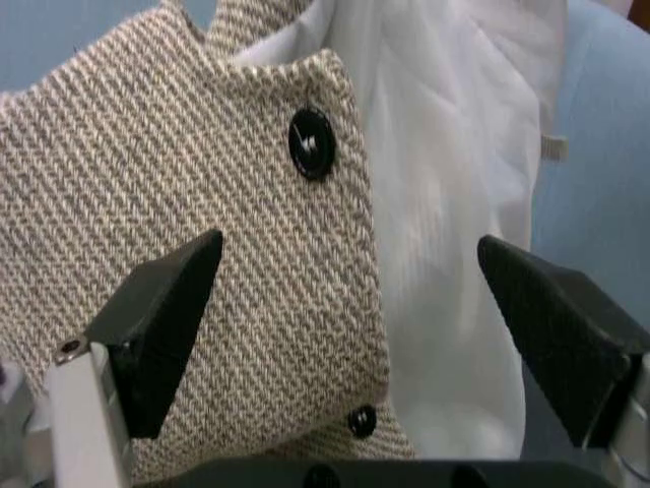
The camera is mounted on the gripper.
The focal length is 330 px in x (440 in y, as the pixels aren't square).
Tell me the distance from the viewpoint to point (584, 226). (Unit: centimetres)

I'd estimate 48.4 cm.

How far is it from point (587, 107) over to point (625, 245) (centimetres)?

Best guess: 15.3 cm.

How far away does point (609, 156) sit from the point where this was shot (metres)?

0.455 m, roughly.

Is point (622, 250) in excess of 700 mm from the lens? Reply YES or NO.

NO

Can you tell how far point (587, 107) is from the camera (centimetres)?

It's 46.6 cm away.

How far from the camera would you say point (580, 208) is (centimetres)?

Roughly 48.6 cm from the viewpoint.

